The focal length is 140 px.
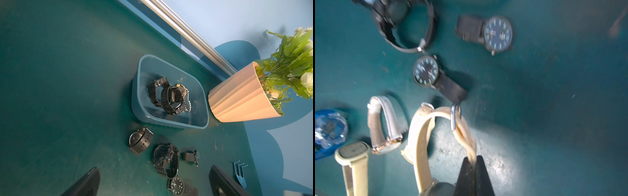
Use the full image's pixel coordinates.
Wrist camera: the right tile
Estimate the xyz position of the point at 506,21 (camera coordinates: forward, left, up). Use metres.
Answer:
(0.169, -0.044, 0.090)

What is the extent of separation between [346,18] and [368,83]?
0.108m

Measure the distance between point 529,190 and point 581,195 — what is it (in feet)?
0.198

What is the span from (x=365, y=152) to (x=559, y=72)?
0.277 metres

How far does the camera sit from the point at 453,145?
191 mm

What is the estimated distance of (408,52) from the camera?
0.591 ft

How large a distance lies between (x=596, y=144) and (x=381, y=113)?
0.290 meters

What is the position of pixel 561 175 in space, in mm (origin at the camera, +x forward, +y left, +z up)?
(178, -112, -89)

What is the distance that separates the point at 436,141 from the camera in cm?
19.5

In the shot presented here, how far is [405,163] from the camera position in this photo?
7.85 inches

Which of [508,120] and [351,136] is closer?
[508,120]

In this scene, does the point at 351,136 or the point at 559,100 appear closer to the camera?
the point at 559,100

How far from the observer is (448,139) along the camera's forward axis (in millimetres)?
193

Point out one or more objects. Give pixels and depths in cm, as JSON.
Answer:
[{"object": "cream-strapped watch", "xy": [422, 142], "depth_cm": 10.1}]

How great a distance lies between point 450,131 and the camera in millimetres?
192

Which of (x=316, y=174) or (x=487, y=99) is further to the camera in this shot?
(x=316, y=174)

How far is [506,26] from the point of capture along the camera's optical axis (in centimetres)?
17.0

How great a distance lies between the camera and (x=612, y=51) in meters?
0.172
